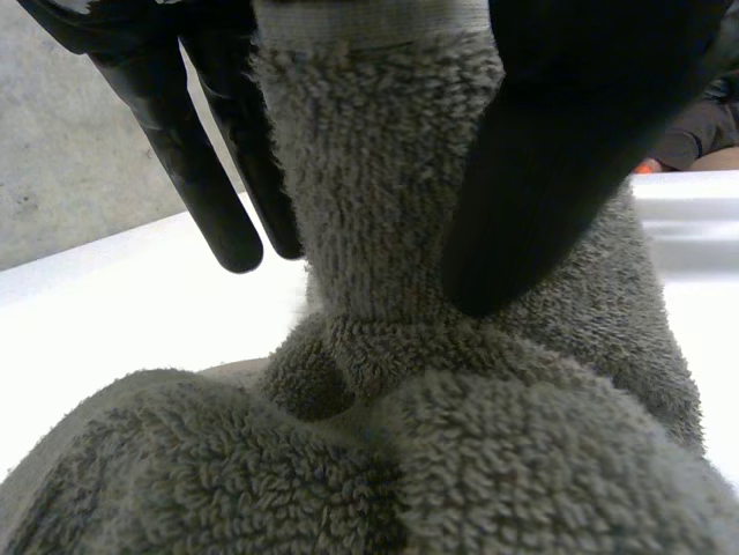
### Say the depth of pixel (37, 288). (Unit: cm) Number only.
46.6

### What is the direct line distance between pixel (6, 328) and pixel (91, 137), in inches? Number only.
15.5

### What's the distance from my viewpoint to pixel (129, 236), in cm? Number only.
65.8

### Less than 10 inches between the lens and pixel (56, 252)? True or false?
False

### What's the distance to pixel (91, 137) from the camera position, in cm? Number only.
64.9

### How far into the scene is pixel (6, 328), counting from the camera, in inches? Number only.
14.3

